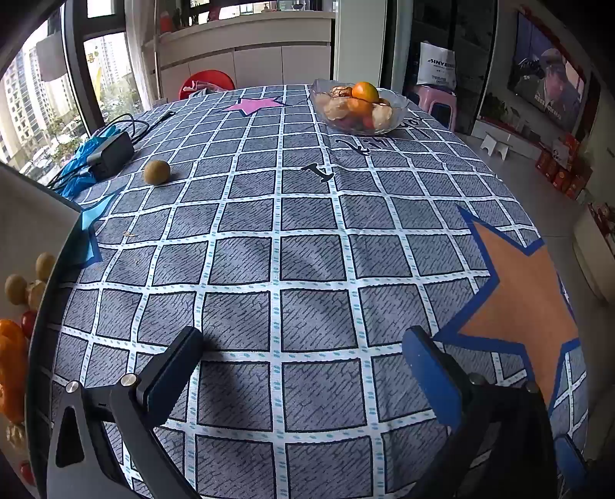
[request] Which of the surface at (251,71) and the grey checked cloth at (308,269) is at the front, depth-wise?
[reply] grey checked cloth at (308,269)
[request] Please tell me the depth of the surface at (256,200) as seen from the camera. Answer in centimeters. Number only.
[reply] 17.1
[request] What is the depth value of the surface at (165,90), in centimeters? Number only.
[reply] 97.4
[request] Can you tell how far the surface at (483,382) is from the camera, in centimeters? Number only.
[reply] 5.5
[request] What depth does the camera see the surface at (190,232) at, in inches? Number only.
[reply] 6.1
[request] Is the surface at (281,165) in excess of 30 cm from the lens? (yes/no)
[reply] No.
